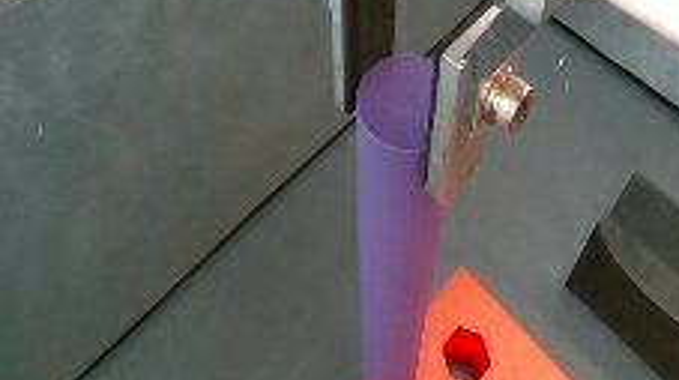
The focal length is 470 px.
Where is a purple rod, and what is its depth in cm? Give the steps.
Pixel: (399, 225)
Endpoints: (361, 228), (439, 226)
Apparent span = √((439 − 361)² + (228 − 226)²) = 78 px
Physical span ≈ 2.9 cm
Depth = focal length × physical span ÷ apparent span = 470 × 2.9 ÷ 78 = 17.5 cm
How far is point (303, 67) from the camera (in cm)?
47.1
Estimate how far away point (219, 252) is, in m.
0.44
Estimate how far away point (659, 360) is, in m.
0.38
